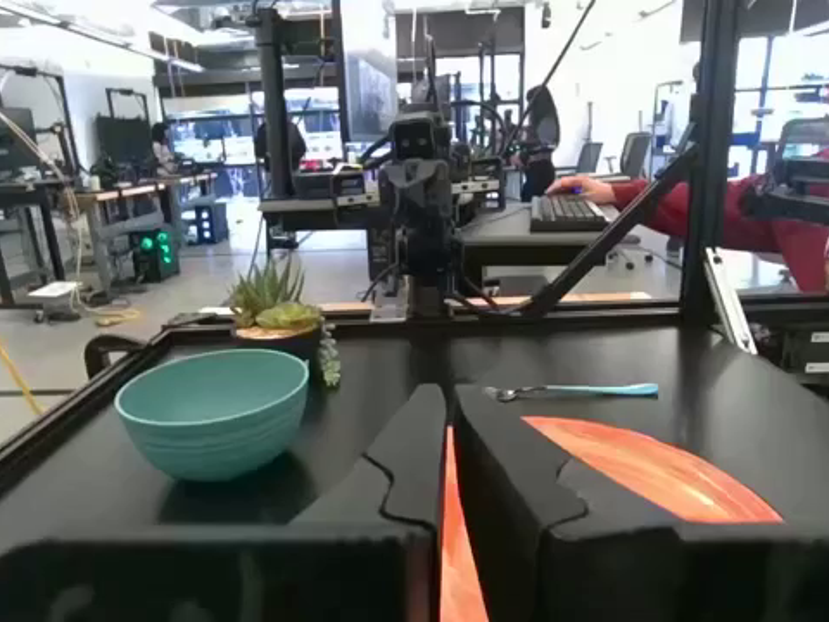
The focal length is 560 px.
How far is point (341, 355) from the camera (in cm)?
69.9
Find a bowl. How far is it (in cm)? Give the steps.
Pixel: (216, 432)
Endpoints: (130, 434), (306, 398)
Span in the image = √((306 - 130)² + (434 - 398)²) = 180 px
Physical span ≈ 13.0 cm
Distance = focal length × physical span / span in the image = 560 × 13.0 / 180 = 40.4 cm
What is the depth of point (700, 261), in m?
0.732
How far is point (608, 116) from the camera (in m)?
4.377
